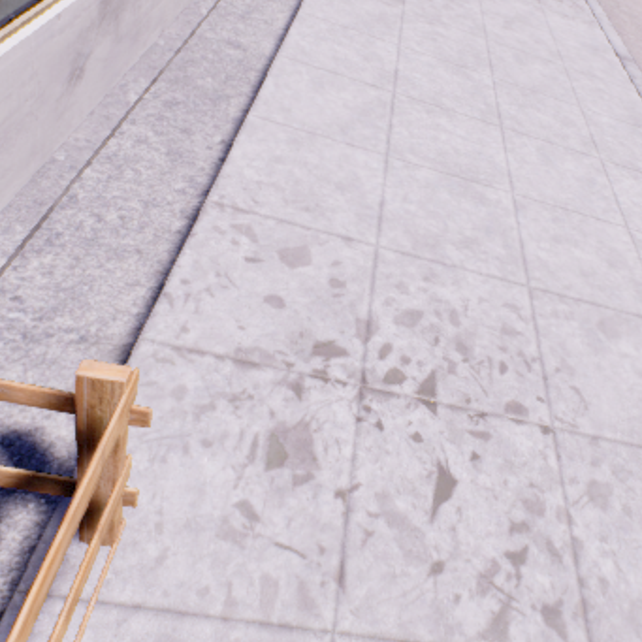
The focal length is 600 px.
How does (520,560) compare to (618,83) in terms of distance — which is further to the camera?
(618,83)

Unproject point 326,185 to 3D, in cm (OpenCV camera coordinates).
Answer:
(6, -110, 481)

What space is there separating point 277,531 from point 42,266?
7.00 feet

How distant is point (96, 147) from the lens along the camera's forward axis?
460cm

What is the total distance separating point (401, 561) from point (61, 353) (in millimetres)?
2090

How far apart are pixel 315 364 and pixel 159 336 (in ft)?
2.88

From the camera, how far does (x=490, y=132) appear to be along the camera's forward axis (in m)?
6.04

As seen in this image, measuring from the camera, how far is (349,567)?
3.03 meters

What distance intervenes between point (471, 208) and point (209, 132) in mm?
2325

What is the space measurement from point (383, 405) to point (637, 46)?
10718mm

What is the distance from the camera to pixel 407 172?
5192 mm

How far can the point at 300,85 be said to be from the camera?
18.7ft

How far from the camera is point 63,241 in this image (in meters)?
4.07

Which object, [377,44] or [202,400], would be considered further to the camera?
[377,44]

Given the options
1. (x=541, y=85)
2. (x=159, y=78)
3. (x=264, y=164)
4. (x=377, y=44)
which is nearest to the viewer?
(x=264, y=164)

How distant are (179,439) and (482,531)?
1609 millimetres

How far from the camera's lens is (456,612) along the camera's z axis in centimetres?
299

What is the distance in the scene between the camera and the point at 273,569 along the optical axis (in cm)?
297

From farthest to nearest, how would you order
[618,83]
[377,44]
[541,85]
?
[618,83]
[541,85]
[377,44]

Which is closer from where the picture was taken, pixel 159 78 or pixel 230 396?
pixel 230 396

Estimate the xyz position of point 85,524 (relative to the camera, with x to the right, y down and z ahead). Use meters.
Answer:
(-0.90, 0.77, 2.77)

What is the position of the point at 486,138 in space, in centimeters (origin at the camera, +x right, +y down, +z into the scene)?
(174, -192, 594)

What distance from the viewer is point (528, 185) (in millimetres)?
5537
